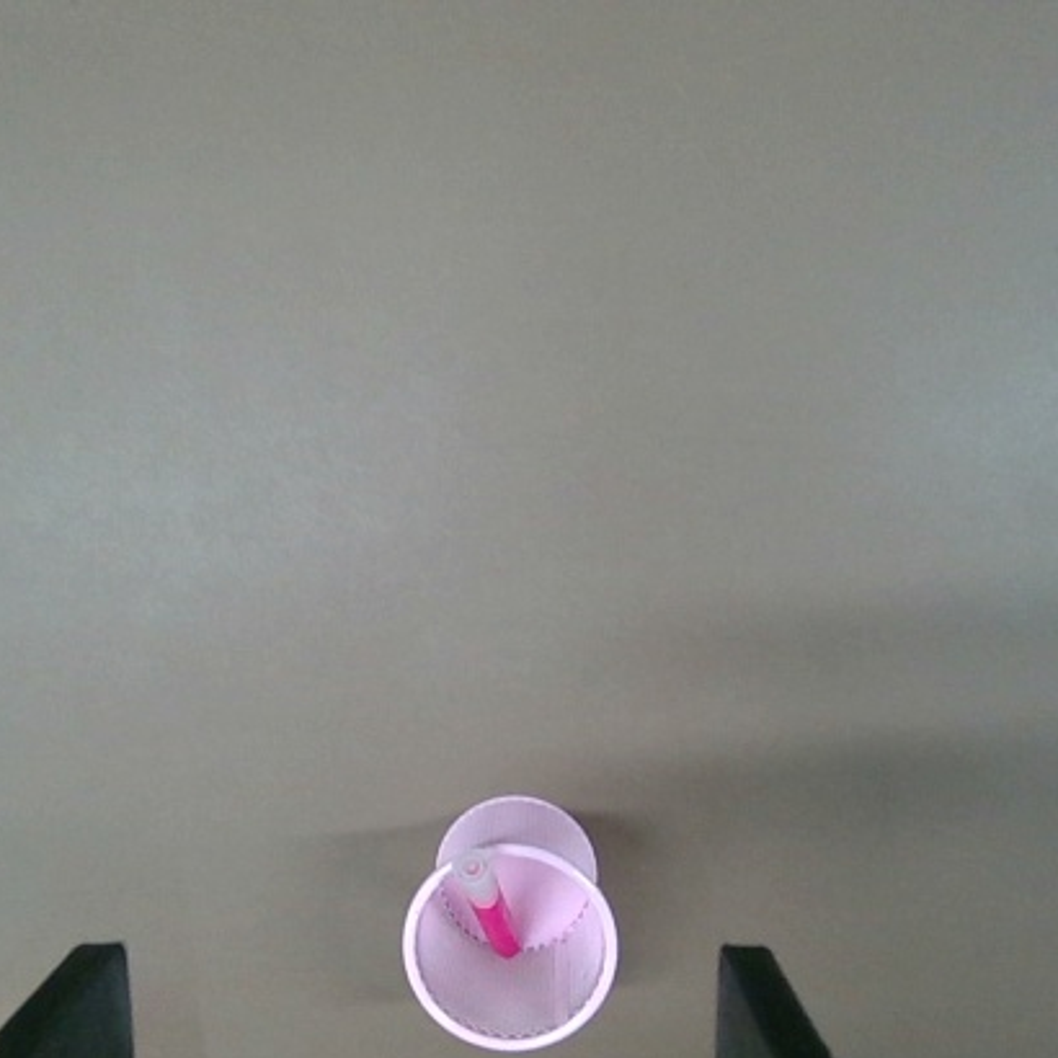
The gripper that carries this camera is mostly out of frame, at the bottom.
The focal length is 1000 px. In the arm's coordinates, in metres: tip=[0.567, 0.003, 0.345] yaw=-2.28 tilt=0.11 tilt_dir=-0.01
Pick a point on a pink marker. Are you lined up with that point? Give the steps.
Pink marker: at (470, 870)
Where the gripper would land: (519, 750)
Gap right in the picture ≈ -0.015 m
Gap up in the picture ≈ -0.036 m
Picture right, in the arm's axes = (cos(yaw), sin(yaw)) = (cos(-2.28), sin(-2.28)) = (-0.651, -0.759)
Picture up, in the arm's axes = (-sin(yaw), cos(yaw)) = (0.759, -0.651)
Move = gap right × picture right + gap up × picture up = -0.015 × (-0.651, -0.759) + (-0.036) × (0.759, -0.651) = (-0.018, 0.035) m
New position = tip + move = (0.567, 0.003) + (-0.018, 0.035) = (0.549, 0.038) m
Length of the move = √((-0.018)² + 0.035²) = 0.039 m
Lined up (within 0.02 m)? 0.039 ≥ 0.02, so no
